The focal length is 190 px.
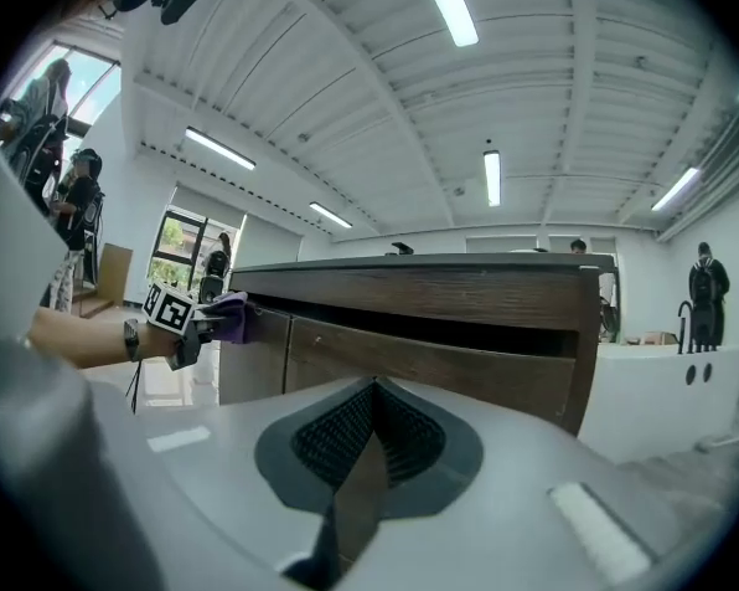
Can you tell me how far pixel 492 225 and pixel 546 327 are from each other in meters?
4.437

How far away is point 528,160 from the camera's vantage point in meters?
1.745

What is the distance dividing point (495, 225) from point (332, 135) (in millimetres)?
3563

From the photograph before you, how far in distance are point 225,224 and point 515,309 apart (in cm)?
517.0

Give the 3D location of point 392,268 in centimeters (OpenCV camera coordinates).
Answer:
(2.6, -3.0, 21.1)

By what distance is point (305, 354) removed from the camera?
11.05 inches

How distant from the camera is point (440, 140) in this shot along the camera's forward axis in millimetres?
1904

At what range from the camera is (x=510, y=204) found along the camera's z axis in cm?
282.7

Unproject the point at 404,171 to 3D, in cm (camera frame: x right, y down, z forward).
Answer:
(56.4, -199.8, 265.3)

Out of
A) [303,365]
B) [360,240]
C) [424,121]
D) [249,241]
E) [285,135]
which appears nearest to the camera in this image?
[303,365]

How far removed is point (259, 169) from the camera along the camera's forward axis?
2832 millimetres

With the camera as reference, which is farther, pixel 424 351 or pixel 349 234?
pixel 349 234

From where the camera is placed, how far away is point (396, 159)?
7.914ft

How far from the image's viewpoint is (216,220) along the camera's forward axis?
340.1 centimetres

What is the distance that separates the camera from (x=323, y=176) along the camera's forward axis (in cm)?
301.2

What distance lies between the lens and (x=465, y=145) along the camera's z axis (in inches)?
73.88

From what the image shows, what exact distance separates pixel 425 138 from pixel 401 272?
2729 millimetres

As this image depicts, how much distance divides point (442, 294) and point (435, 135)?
8.969 feet

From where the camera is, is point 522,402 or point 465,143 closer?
point 522,402

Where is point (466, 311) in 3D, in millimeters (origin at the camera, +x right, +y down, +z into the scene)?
(90, 15, 161)

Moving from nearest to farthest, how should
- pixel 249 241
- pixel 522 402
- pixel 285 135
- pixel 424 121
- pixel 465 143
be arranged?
pixel 522 402 < pixel 424 121 < pixel 465 143 < pixel 285 135 < pixel 249 241

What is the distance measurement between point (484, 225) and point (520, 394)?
4.418 metres

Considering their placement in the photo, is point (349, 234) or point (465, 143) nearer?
point (465, 143)
